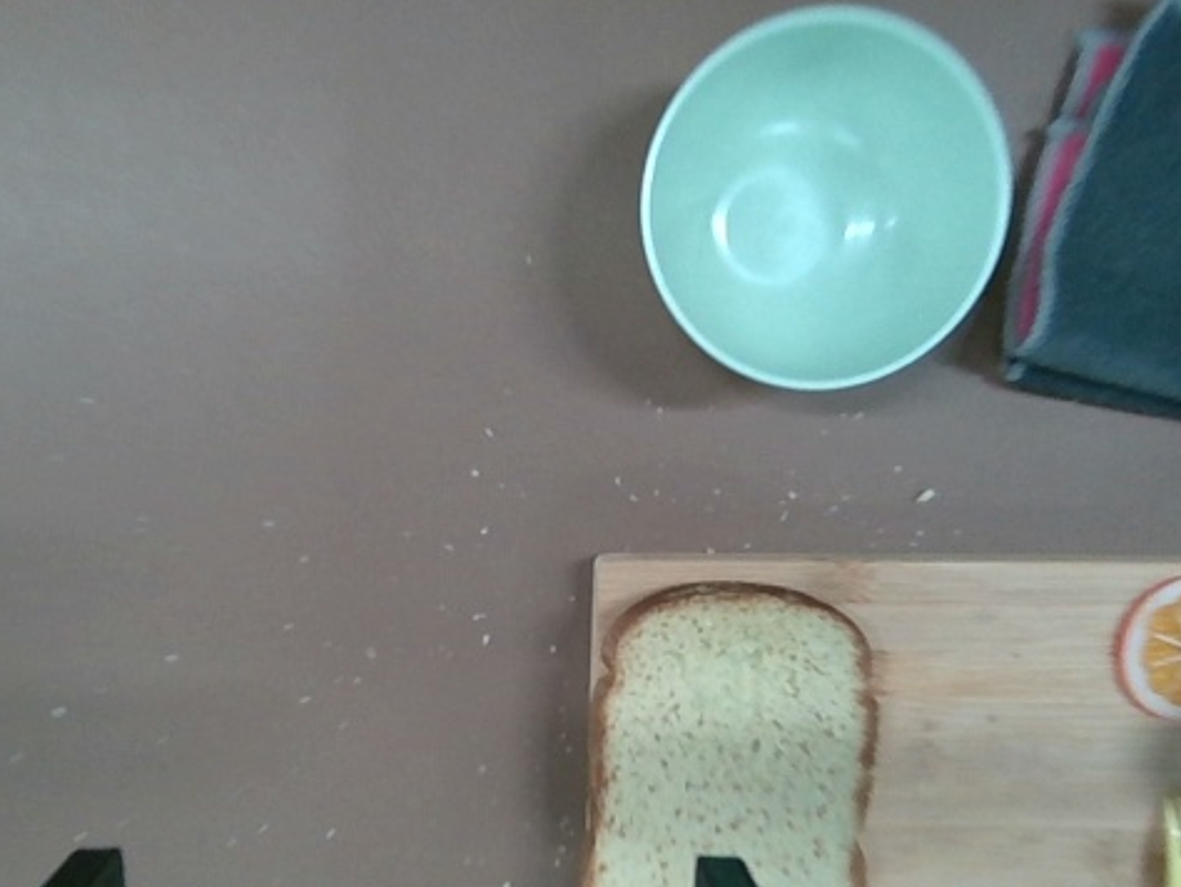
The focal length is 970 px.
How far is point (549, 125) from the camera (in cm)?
36.2
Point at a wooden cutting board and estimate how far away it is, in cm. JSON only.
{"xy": [1020, 773], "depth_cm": 38.3}
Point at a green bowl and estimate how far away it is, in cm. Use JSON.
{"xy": [828, 180], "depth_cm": 34.7}
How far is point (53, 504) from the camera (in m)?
0.391
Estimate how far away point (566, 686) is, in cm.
39.9
